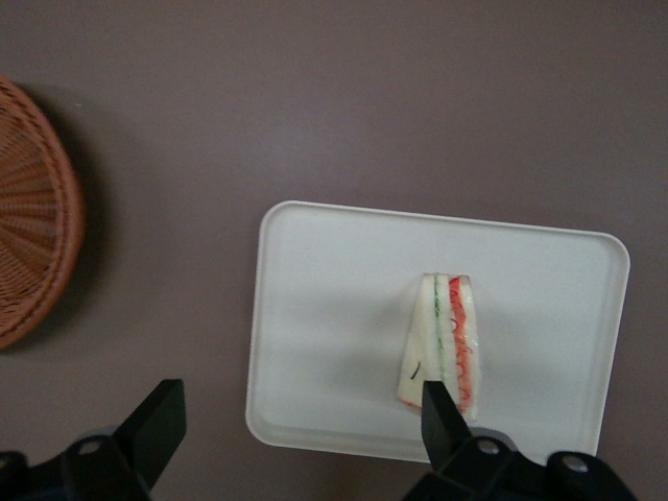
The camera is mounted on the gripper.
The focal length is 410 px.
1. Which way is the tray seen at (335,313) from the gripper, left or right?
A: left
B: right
B
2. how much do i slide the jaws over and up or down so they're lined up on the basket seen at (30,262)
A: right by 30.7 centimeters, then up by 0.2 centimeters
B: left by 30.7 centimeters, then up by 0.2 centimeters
B
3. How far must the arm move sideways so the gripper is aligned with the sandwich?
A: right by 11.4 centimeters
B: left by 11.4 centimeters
A
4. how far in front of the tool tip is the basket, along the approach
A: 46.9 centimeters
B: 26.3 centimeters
B
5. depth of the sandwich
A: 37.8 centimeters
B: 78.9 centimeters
A
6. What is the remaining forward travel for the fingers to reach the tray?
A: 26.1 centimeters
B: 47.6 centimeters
A
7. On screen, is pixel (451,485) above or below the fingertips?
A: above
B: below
B
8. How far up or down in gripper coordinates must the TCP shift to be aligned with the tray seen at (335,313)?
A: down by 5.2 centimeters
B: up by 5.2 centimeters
A
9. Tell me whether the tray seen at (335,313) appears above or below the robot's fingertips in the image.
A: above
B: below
A
